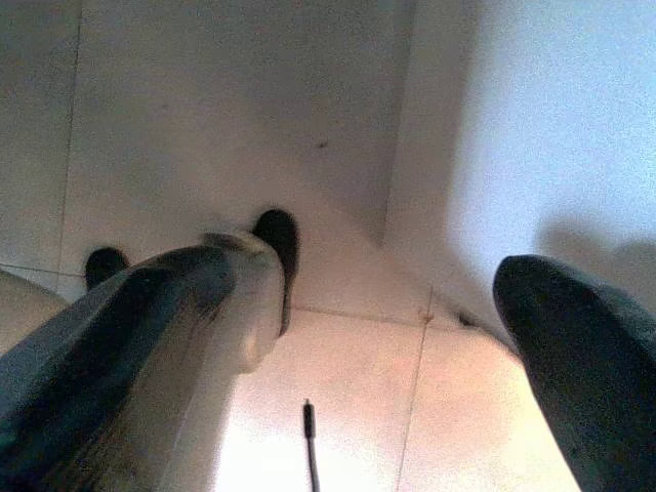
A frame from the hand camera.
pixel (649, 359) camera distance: 6 centimetres
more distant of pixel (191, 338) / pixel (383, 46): pixel (383, 46)
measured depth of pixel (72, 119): 58 centimetres
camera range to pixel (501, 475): 67 centimetres
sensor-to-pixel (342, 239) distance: 61 centimetres
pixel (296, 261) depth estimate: 62 centimetres
